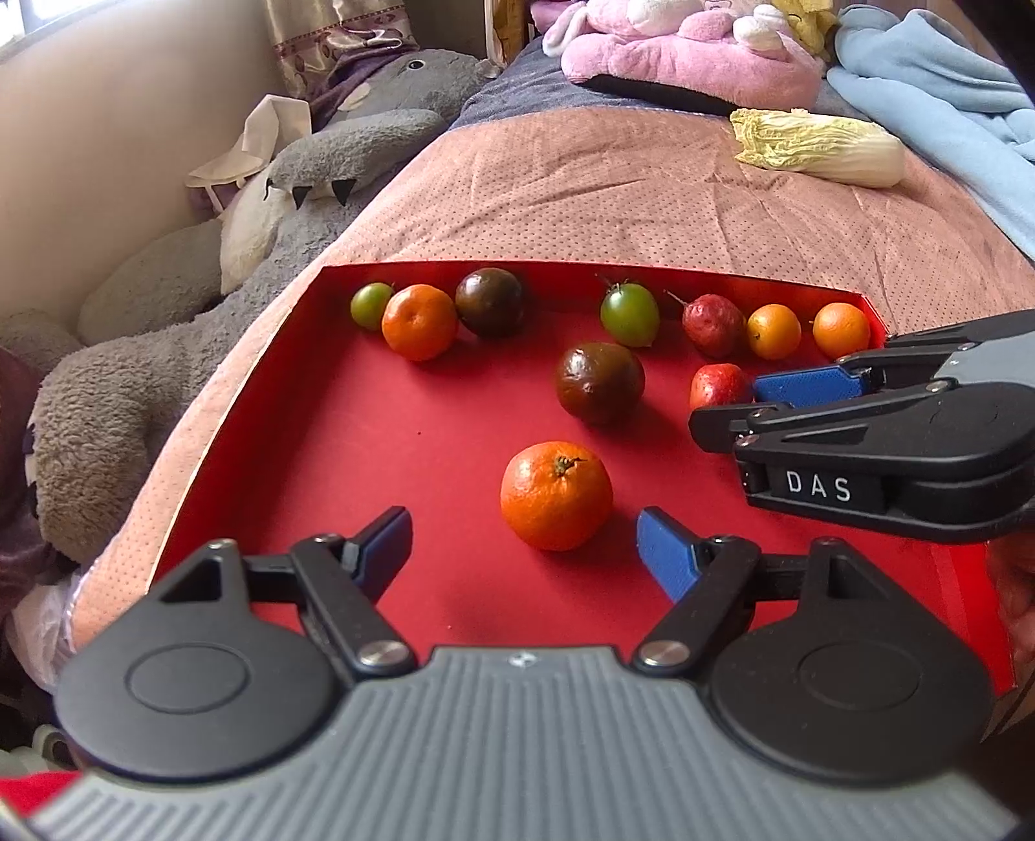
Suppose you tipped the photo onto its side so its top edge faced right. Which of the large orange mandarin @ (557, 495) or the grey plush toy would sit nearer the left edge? the large orange mandarin
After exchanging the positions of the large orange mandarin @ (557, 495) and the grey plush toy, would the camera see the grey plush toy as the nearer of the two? yes
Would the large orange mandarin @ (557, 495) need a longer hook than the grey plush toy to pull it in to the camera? no
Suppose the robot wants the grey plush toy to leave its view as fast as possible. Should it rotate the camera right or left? right
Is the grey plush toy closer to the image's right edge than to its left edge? no
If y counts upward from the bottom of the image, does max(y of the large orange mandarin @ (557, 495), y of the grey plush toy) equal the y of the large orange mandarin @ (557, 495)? no
